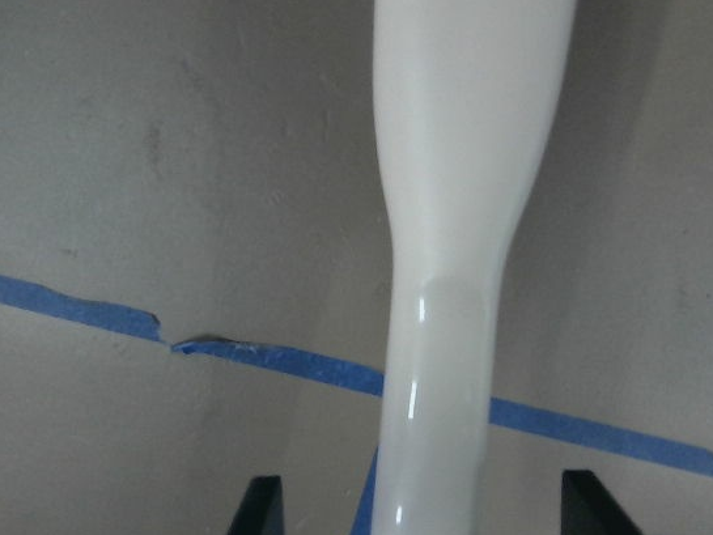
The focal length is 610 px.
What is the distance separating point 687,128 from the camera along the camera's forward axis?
6.49 inches

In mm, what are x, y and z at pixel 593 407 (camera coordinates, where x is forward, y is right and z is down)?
(195, 77, 46)

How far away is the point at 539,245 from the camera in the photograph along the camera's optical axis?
0.586 feet

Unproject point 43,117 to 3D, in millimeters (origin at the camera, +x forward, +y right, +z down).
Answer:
(179, -90, -43)

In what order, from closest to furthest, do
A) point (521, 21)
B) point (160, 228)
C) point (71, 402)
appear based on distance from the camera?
point (521, 21), point (160, 228), point (71, 402)

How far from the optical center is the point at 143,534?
0.226 metres

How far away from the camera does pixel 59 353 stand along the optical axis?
0.668 feet

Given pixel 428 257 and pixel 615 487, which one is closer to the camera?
pixel 428 257

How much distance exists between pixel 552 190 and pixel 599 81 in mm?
31

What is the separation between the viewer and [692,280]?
0.179 m

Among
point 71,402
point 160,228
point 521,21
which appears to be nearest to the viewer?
point 521,21

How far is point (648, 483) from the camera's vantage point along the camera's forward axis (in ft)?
0.664

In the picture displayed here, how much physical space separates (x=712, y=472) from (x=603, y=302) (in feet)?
0.247

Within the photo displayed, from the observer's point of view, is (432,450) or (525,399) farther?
(525,399)

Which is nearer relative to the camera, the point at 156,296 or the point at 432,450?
the point at 432,450

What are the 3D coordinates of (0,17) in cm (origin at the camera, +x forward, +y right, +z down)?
(17.1, -9.8, -6.9)

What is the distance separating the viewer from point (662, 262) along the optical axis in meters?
0.177

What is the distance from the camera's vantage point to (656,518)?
20.7 cm

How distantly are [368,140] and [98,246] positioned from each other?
0.090m

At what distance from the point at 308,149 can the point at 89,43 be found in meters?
0.066

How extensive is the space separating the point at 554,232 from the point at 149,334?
0.430 feet

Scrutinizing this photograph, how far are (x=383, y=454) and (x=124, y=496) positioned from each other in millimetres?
133

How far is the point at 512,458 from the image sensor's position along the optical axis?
0.666 feet
